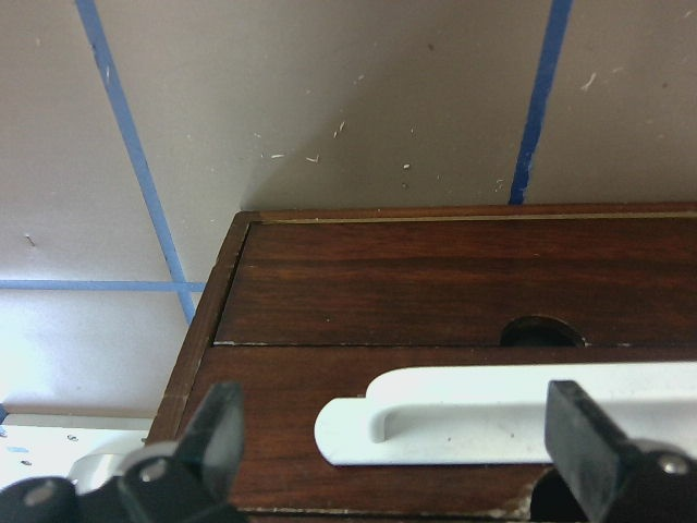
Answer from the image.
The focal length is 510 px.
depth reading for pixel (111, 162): 13 inches.
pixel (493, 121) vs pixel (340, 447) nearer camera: Pixel (340, 447).
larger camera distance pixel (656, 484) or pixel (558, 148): Pixel (558, 148).
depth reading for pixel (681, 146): 12 inches.
